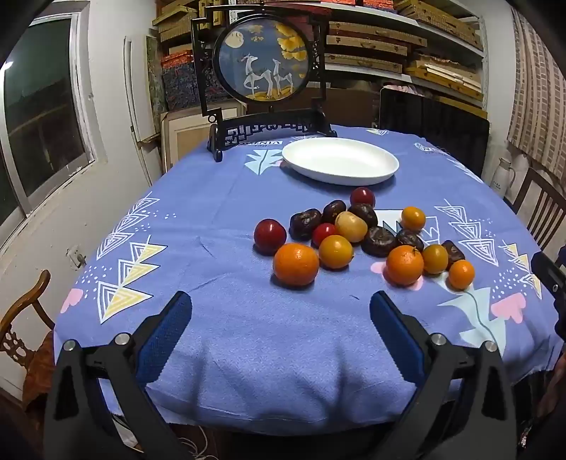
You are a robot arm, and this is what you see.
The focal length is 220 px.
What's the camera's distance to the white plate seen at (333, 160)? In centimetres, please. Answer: 48.5 centimetres.
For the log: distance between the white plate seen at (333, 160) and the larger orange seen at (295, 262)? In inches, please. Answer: 14.3 inches.
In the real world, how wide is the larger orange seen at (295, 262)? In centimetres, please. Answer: 4.4 centimetres.
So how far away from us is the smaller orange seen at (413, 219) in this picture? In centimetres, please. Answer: 26.9 centimetres.
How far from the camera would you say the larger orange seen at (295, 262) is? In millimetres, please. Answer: 201 millimetres.
